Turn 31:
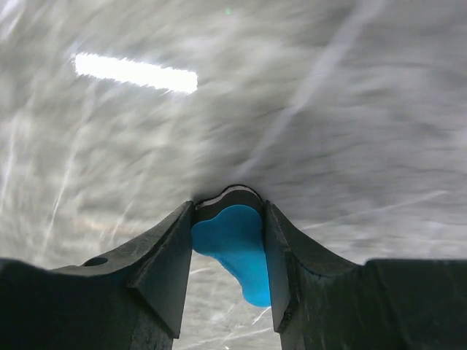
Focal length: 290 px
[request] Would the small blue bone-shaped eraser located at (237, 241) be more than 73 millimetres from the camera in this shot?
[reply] Yes.
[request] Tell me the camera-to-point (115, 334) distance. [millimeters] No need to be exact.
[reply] 60 millimetres.
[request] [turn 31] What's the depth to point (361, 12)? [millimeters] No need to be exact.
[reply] 97 millimetres.
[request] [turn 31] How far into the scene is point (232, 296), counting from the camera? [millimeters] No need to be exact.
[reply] 198 millimetres.
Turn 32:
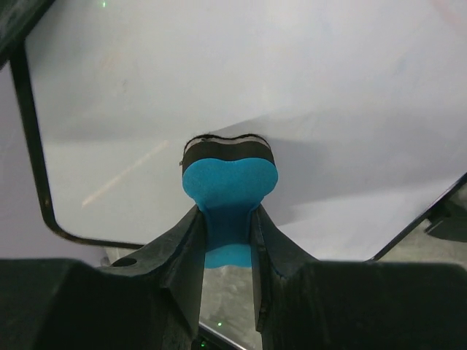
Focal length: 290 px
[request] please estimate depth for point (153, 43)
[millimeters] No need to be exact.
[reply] 93 millimetres.
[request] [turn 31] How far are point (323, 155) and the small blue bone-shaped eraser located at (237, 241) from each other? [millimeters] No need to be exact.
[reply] 57 millimetres.
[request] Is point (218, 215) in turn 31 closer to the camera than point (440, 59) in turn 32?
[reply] No.
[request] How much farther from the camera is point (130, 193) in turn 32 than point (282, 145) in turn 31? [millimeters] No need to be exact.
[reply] 21 millimetres.
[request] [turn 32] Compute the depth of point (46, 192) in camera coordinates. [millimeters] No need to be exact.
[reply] 144 millimetres.
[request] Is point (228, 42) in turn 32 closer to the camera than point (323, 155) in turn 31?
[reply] Yes.
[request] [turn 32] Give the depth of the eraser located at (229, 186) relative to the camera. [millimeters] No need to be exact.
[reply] 120 millimetres.
